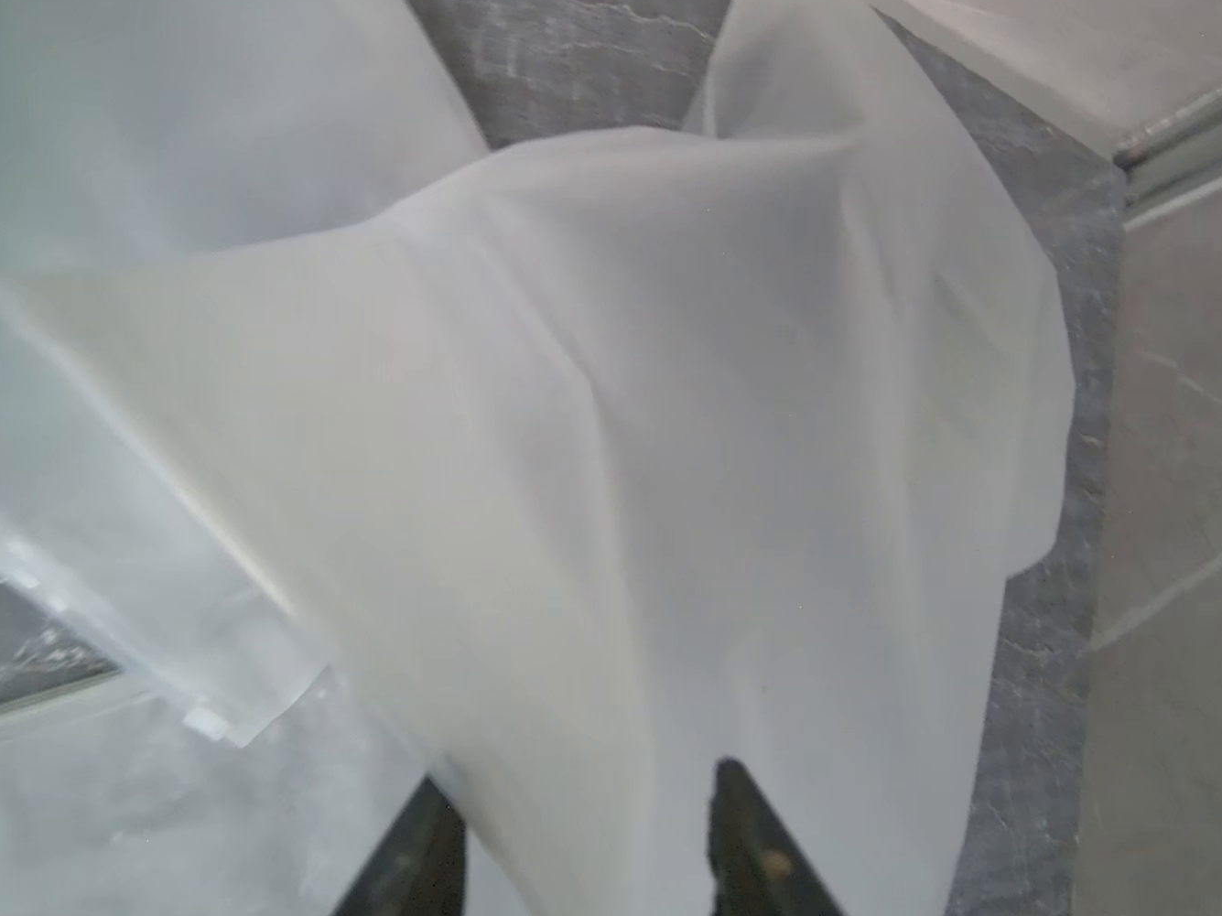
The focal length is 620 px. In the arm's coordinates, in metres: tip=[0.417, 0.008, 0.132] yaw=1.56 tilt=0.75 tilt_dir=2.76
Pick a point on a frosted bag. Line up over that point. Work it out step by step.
Frosted bag: pixel (216, 70)
Where the gripper would land: (486, 677)
Offset right in the picture ≈ -0.084 m
Offset up in the picture ≈ 0.148 m
Picture right, in the arm's axes = (cos(yaw), sin(yaw)) = (cos(1.56), sin(1.56)) = (0.011, 1.000)
Picture up, in the arm's axes = (-sin(yaw), cos(yaw)) = (-1.000, 0.011)
Move = offset right × picture right + offset up × picture up = -0.084 × (0.011, 1.000) + 0.148 × (-1.000, 0.011) = (-0.149, -0.082) m
Goal = tip + move = (0.417, 0.008) + (-0.149, -0.082) = (0.268, -0.074) m
Length of the move = √((-0.149)² + (-0.082)²) = 0.170 m
Lined up before the move (within 0.02 m)? 0.170 ≥ 0.02, so no
